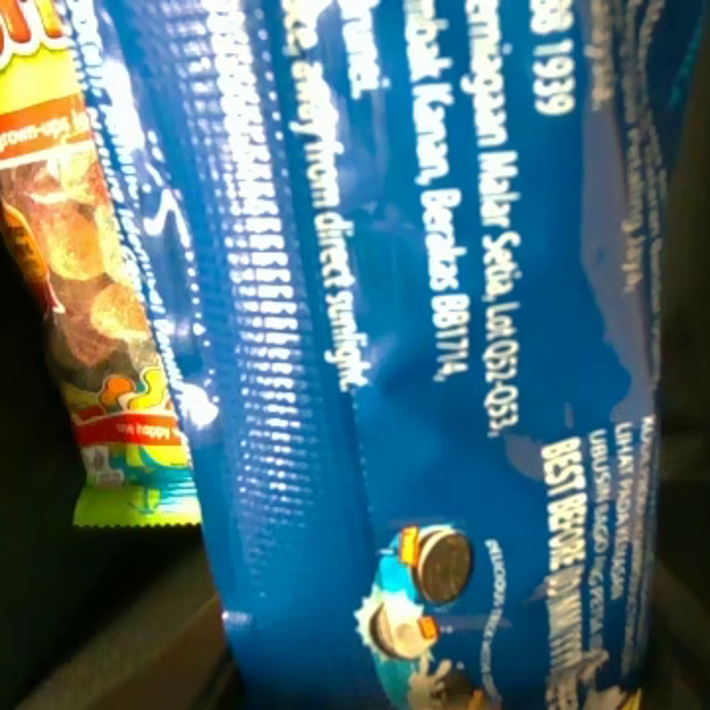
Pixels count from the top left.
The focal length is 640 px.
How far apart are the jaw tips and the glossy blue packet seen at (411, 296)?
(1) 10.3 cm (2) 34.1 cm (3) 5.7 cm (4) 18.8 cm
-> 3
